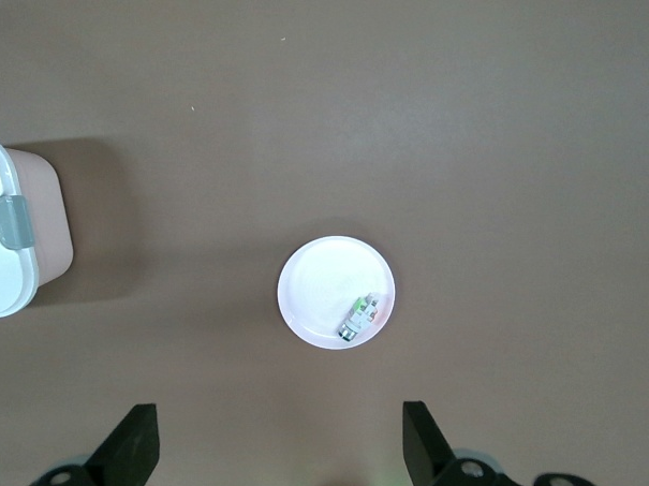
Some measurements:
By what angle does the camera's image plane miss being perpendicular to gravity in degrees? 9
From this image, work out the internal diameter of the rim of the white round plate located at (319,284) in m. 0.169
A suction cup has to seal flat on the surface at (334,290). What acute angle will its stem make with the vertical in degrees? 0
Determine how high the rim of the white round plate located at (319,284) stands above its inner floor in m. 0.012
